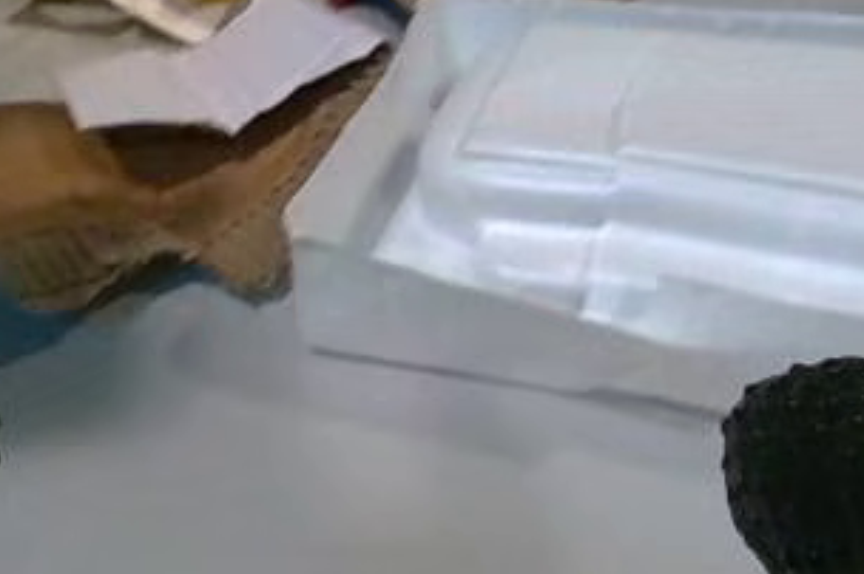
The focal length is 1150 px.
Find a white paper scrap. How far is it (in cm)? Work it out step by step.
Pixel: (282, 41)
Endpoints: (88, 127), (351, 20)
Apparent size = sqrt((351 - 88)**2 + (127 - 20)**2) = 284 px
Real size ~ 6.5 cm
Depth = focal length * real size / apparent size = 1150 * 6.5 / 284 = 26.3 cm
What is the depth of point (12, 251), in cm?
23.6
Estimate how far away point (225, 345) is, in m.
0.225
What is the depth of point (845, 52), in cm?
22.6
